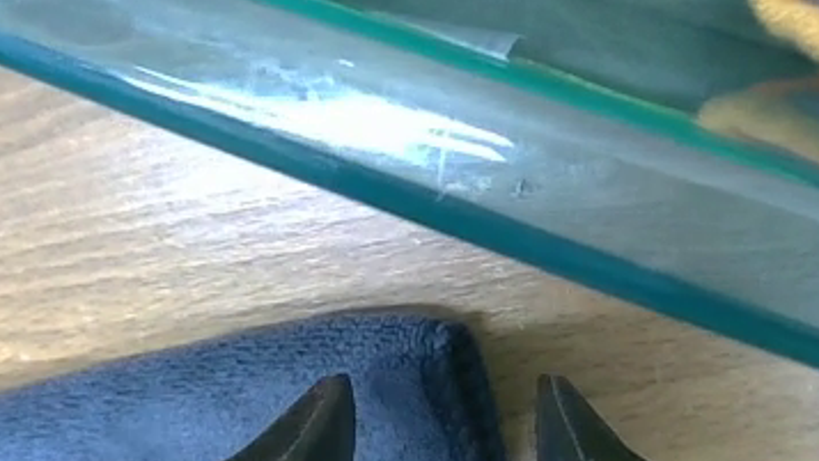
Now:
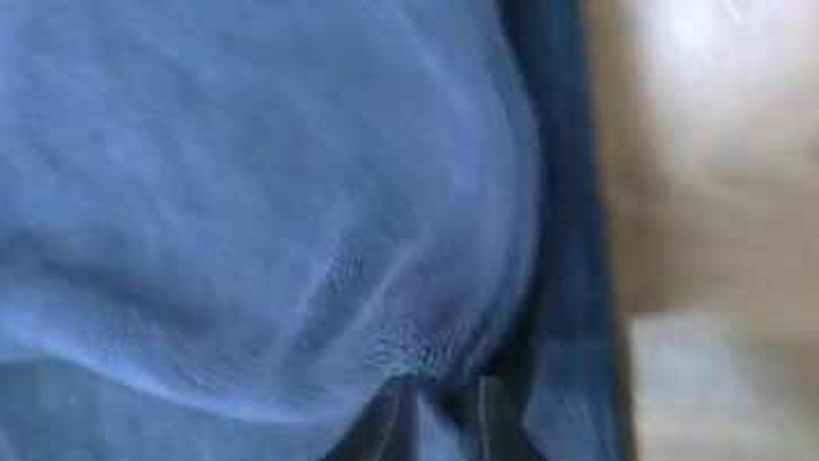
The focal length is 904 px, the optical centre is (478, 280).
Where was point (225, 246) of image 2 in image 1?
out of view
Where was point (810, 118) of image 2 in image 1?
out of view
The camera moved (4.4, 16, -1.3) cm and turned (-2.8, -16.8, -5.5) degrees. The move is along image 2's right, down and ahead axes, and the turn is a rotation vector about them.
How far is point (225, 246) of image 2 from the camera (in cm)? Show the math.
Match in image 1: out of view, so can't triangulate
Depth by eye ~ 23.0 cm
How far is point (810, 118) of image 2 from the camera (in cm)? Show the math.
Match in image 1: out of view, so can't triangulate
Depth by eye ~ 16.3 cm
